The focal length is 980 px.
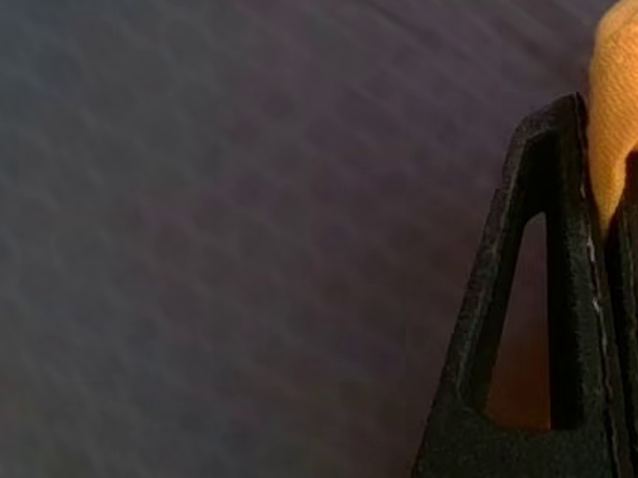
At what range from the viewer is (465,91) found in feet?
0.53

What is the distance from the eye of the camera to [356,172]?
6.11 inches

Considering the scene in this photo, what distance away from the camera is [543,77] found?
17.0 centimetres

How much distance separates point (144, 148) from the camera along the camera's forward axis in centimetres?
14.1

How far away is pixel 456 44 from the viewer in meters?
0.16

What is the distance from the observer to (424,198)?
6.30 inches

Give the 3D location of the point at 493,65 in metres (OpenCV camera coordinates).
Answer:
(0.030, -0.029, 0.163)

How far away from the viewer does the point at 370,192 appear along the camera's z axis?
6.17 inches

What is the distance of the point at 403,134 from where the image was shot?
0.16m

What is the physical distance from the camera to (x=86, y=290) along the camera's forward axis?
0.15 meters
